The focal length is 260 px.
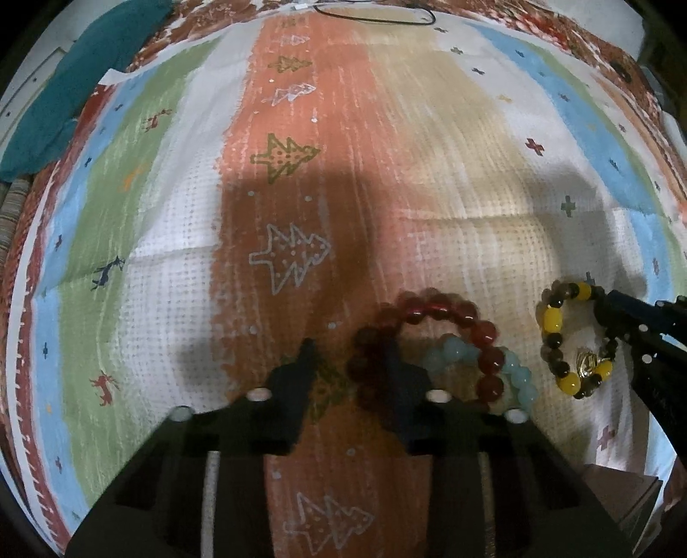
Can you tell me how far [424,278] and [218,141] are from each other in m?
0.160

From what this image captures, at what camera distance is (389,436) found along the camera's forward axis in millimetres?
100

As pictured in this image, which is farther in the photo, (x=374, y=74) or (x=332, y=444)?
(x=374, y=74)

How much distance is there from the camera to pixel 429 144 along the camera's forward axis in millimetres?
147

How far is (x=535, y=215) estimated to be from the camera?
132 mm

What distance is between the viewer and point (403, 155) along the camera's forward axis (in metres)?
0.144

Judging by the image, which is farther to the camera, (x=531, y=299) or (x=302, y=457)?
(x=531, y=299)

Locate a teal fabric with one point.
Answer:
(64, 86)

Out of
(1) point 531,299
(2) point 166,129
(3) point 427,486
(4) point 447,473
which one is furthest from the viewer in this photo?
(2) point 166,129

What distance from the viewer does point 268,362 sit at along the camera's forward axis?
110mm

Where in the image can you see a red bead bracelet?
(446, 314)

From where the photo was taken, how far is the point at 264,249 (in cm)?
12.5

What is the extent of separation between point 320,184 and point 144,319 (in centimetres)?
12.5

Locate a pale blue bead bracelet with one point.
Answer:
(520, 373)

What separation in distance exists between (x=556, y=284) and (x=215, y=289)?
0.187 metres

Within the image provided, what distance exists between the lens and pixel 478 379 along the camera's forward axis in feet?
0.358

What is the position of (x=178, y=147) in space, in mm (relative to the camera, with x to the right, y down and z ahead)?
(-129, -104, 152)

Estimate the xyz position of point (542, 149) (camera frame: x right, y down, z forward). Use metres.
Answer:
(0.154, -0.107, 0.147)

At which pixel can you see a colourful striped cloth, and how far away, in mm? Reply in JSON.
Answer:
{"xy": [300, 193], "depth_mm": 135}

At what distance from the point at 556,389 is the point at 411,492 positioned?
0.095 metres

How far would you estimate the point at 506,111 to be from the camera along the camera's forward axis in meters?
0.159
